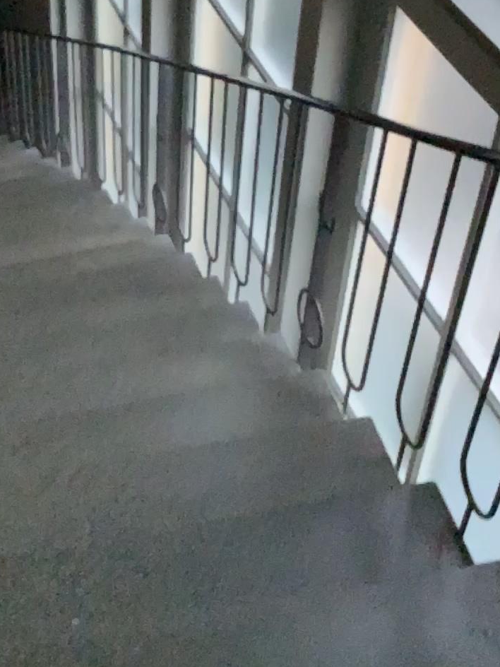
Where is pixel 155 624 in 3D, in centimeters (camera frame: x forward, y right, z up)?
(210, -17, -52)

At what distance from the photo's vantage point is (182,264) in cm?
445

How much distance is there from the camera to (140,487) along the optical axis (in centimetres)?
263

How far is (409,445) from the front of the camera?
274 cm

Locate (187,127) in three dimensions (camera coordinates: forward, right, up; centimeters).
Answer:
(464, -26, 85)

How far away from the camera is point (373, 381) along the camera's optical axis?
9.57ft

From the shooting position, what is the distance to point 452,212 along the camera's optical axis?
9.77 ft

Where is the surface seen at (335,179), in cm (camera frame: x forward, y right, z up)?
(357, 27, 48)

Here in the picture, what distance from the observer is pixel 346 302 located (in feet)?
10.0

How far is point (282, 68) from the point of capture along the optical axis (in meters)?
3.60

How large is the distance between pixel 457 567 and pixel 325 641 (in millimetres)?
359

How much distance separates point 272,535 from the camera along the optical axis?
94.7 inches

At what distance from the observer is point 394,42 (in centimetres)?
349
